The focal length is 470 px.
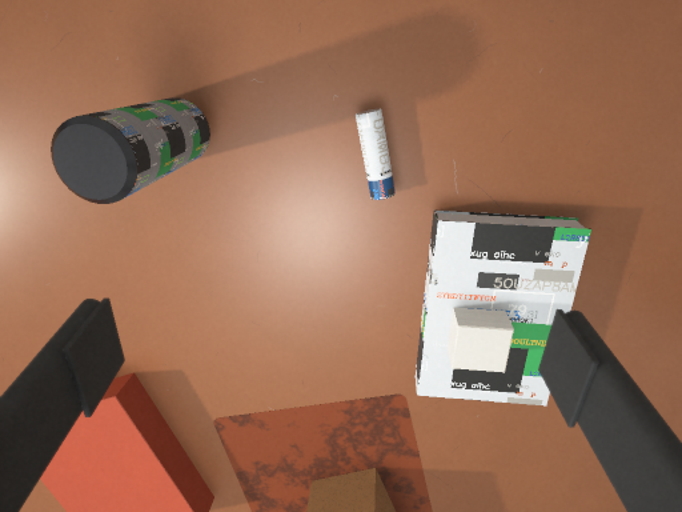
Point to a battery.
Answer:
(376, 154)

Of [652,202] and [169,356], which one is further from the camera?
[169,356]

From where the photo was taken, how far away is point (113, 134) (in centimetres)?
26.8

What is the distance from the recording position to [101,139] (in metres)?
0.27

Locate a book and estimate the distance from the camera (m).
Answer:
(497,279), 0.395 m

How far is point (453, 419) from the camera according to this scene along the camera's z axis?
49.3cm

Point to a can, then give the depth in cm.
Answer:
(127, 147), 27.2 cm

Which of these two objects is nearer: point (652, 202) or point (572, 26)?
point (572, 26)

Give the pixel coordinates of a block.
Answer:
(480, 339)

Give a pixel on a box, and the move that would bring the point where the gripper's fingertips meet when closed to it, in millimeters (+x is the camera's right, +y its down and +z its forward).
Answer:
(125, 459), offset (-231, 201, 394)

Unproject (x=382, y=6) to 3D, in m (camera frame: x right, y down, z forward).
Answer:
(0.031, -0.186, 0.347)

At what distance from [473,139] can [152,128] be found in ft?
0.80

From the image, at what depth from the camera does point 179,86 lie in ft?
1.26

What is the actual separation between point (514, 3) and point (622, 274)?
246 mm

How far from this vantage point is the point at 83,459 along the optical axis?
0.51 meters

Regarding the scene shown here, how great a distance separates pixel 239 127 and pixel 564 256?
0.952 ft

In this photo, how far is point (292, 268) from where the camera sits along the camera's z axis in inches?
17.32

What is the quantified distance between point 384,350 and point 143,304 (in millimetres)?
248

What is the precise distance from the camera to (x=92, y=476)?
0.52 meters

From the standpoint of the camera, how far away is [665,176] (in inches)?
14.85

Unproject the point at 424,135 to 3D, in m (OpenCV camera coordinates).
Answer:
(0.068, -0.099, 0.381)

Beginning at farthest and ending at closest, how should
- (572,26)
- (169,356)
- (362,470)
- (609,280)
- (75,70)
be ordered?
1. (362,470)
2. (169,356)
3. (609,280)
4. (75,70)
5. (572,26)
